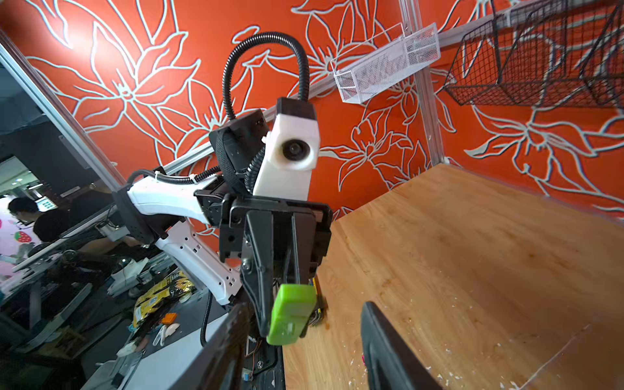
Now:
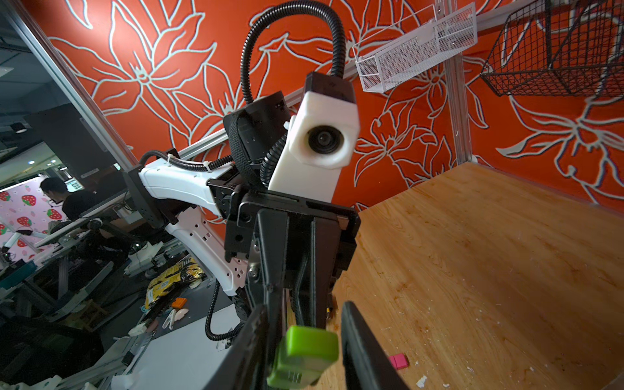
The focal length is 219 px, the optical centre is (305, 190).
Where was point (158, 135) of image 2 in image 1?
[143, 150]
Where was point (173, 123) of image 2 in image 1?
[158, 138]
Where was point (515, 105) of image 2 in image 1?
[477, 111]
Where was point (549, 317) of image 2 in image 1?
[512, 298]
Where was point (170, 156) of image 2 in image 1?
[157, 173]
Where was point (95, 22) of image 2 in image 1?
[76, 42]
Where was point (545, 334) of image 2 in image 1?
[509, 313]
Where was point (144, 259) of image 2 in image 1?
[130, 276]
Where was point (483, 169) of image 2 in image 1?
[454, 169]
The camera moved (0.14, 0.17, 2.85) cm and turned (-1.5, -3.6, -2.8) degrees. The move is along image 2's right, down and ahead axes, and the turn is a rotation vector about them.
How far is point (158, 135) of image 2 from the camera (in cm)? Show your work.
In image 1: (143, 150)
Lens distortion: small
Without the rotation = (143, 150) rotated by (1.5, 3.6, 2.8) degrees = (165, 139)
Parallax in x = 165 - 158 = 7 px, too small to triangulate
Depth ~ 66.6 cm
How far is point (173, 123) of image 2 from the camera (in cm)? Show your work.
In image 1: (158, 138)
Lens distortion: small
Without the rotation = (158, 138) rotated by (1.5, 3.6, 2.8) degrees = (179, 127)
Parallax in x = 179 - 173 = 6 px, too small to triangulate
Depth ~ 65.8 cm
